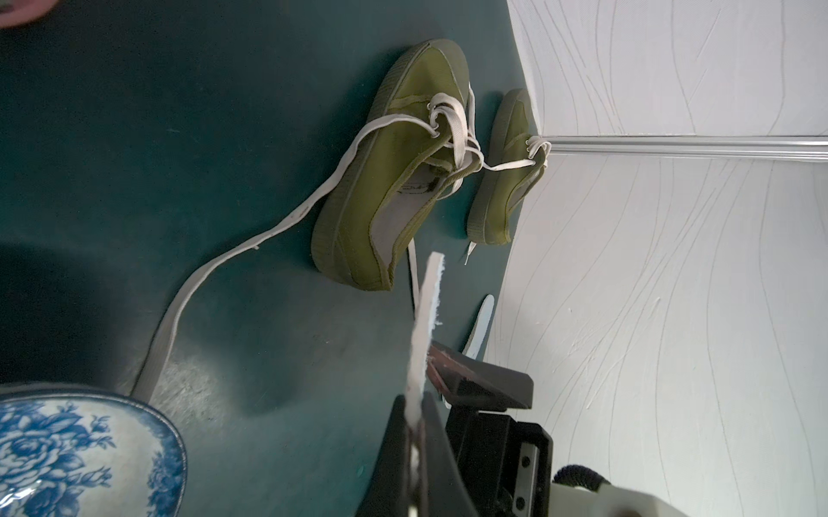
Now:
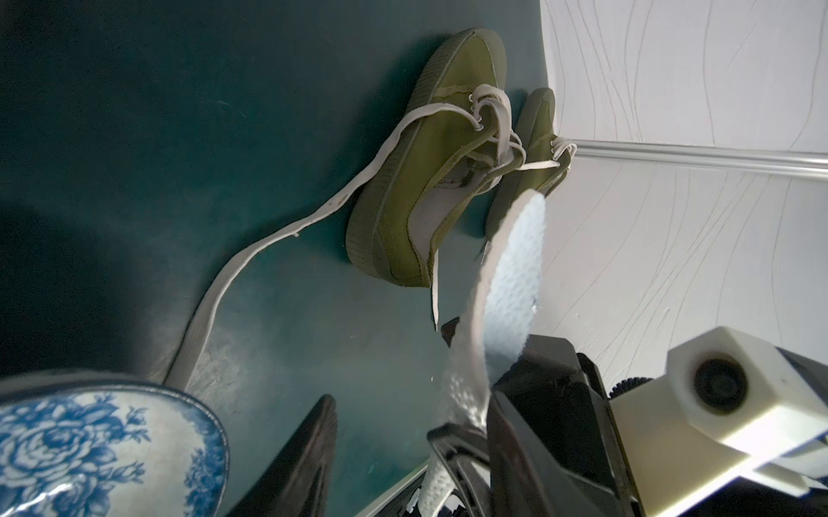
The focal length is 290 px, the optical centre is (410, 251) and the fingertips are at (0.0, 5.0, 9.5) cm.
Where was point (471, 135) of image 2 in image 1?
[428, 142]
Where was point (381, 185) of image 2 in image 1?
[341, 195]
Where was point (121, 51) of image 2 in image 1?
[69, 94]
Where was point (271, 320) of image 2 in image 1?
[239, 330]
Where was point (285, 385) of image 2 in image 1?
[258, 392]
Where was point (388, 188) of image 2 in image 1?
[346, 198]
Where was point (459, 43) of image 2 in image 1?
[414, 55]
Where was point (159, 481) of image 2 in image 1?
[125, 484]
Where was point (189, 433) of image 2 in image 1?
[148, 437]
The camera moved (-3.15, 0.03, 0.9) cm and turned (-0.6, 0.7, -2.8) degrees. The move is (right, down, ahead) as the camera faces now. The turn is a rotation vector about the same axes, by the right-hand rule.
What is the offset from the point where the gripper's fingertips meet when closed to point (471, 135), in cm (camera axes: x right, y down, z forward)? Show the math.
In image 1: (428, 142)
Lens distortion: small
With the camera's turn undone = (428, 142) rotated by (0.6, -0.7, 2.8) degrees = (430, 140)
Disparity in x = 430 - 471 = -41 px
Pixels from centre = 430 - 410 = 20 px
Depth = (focal length * move right - pixels from centre * move ahead) / disparity = (290 * (-3.15) - 20 * 0.9) / (-41) = (-913.5 - 18) / (-41) = -931.5 / (-41) = 22.7 cm
Right of the camera: about 4.9 cm
Down from the camera: about -8.5 cm
From the fingertips = (right, down, depth) - fingertips = (4.9, -8.5, 22.7) - (0.0, 5.0, 9.5) = (4.9, -13.5, 13.2) cm
Between the fingers? no
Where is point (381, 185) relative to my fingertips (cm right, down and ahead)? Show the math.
In image 1: (341, 195)
Lens distortion: small
With the camera's turn undone = (341, 195) rotated by (0.6, -0.7, 2.8) degrees = (340, 188)
Disparity in x = 340 - 381 = -41 px
Pixels from centre = 340 - 410 = -70 px
Depth = (focal length * move right - pixels from centre * move ahead) / disparity = (290 * (-3.15) - (-70) * 0.9) / (-41) = (-913.5 - (-63)) / (-41) = -850.5 / (-41) = 20.7 cm
Right of the camera: about -2.0 cm
Down from the camera: about -4.4 cm
From the fingertips = (right, down, depth) - fingertips = (-2.0, -4.4, 20.7) - (0.0, 5.0, 9.5) = (-2.0, -9.4, 11.2) cm
Between the fingers? no
